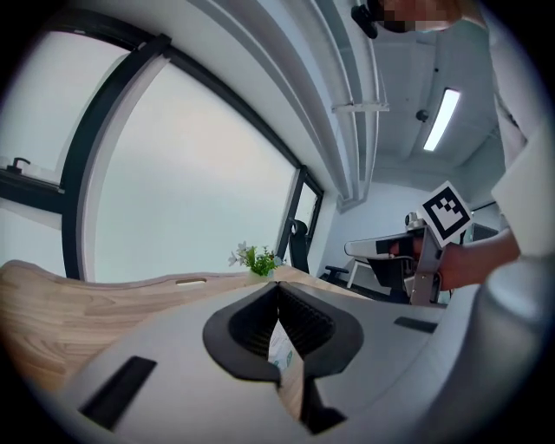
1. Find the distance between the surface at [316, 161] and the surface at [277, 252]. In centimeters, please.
around 115.3 centimeters
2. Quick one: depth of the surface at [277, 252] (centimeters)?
around 155.5 centimeters
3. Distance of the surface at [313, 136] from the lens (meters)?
around 1.033 meters
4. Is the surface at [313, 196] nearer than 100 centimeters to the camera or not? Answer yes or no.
no
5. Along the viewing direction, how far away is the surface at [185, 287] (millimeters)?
around 369 millimeters
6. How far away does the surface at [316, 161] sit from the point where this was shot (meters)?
around 1.361 meters
